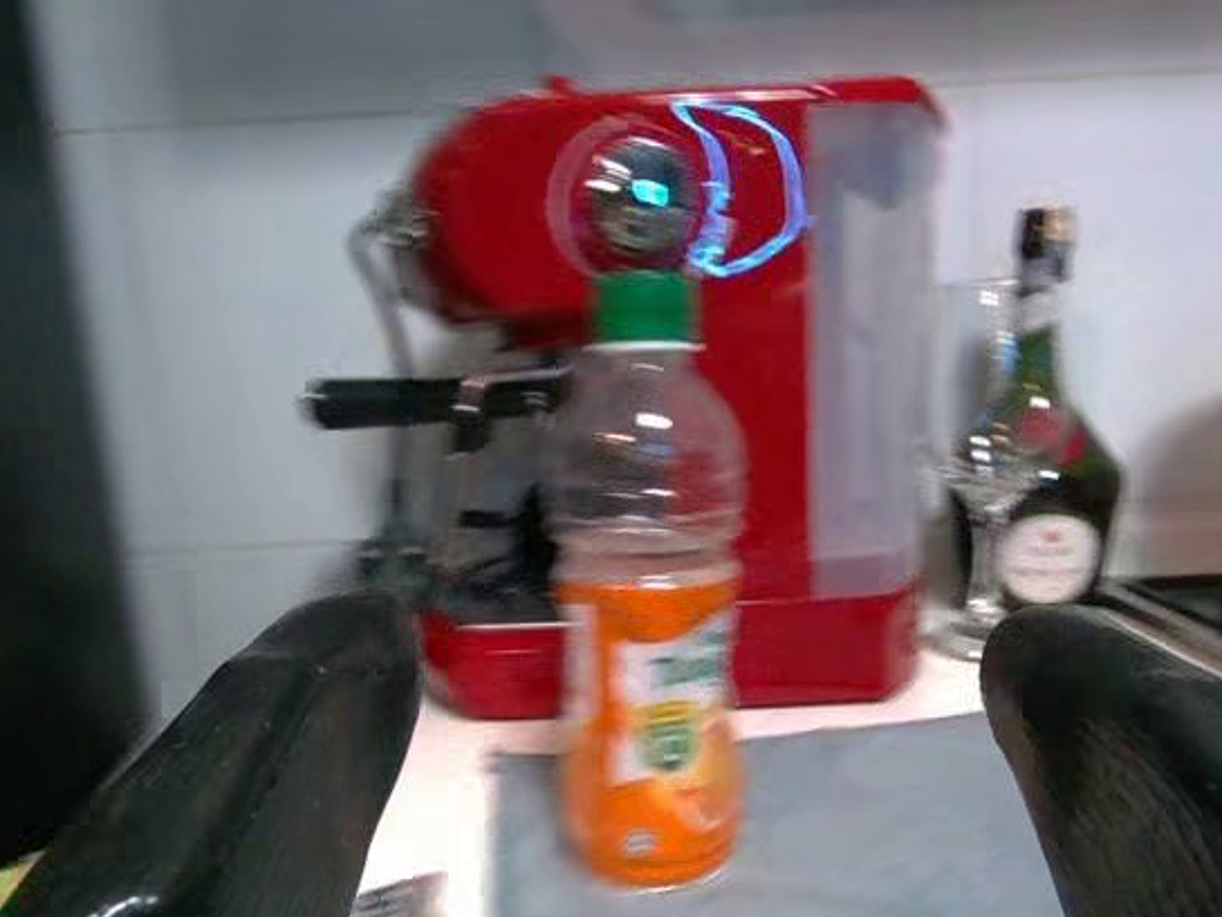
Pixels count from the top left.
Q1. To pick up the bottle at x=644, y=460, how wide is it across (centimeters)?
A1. Approximately 5.5cm.

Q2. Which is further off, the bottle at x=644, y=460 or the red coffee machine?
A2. The red coffee machine is more distant.

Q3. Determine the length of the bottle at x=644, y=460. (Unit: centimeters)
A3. It comes to about 18.2cm.

